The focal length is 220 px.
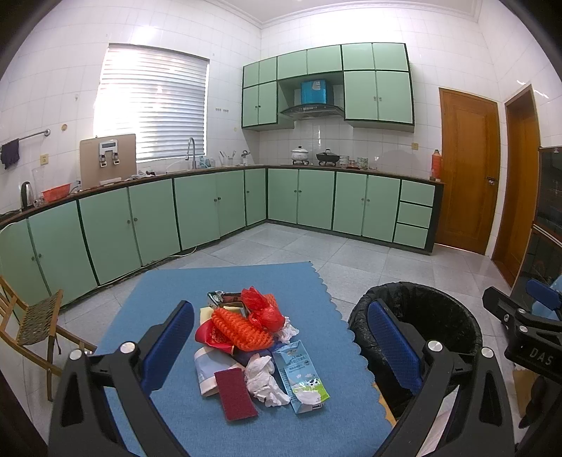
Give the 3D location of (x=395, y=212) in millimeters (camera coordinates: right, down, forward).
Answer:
(1124, -265, 1900)

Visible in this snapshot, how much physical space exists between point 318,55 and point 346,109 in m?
0.791

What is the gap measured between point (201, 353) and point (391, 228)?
6.919 feet

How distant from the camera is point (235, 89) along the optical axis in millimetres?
2380

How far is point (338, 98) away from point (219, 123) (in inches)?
60.32

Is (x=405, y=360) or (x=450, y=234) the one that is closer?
(x=405, y=360)

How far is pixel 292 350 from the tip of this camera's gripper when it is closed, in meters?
0.219

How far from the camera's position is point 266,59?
2.111 m

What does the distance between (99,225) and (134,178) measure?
1.559 feet

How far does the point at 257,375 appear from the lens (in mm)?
261

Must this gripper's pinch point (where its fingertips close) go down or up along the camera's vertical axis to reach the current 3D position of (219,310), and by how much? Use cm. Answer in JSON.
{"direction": "down", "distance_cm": 8.4}

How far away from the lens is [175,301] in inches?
19.07

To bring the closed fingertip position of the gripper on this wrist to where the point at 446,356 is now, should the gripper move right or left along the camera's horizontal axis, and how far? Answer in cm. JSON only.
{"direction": "right", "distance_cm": 6.3}

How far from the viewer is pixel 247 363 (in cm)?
30.7

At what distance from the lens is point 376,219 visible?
203.9cm

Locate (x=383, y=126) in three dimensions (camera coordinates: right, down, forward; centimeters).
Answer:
(111.2, -122.9, 192.6)

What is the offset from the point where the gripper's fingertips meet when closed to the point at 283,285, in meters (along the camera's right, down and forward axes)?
(0.008, 0.089, 0.443)

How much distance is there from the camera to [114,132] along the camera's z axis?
1.343 m

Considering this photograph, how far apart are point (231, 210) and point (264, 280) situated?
68.96 inches

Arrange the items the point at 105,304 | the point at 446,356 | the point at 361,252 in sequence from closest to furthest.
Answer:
1. the point at 446,356
2. the point at 105,304
3. the point at 361,252

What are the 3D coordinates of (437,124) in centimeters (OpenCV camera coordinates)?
(176.8, -129.1, 169.6)

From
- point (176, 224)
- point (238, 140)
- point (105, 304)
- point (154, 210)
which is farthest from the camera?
point (238, 140)

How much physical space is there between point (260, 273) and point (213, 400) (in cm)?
41.1

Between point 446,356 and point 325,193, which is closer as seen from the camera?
point 446,356

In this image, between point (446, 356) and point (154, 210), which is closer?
point (446, 356)

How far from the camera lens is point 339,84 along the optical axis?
2.116 meters

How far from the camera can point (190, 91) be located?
1.874 m
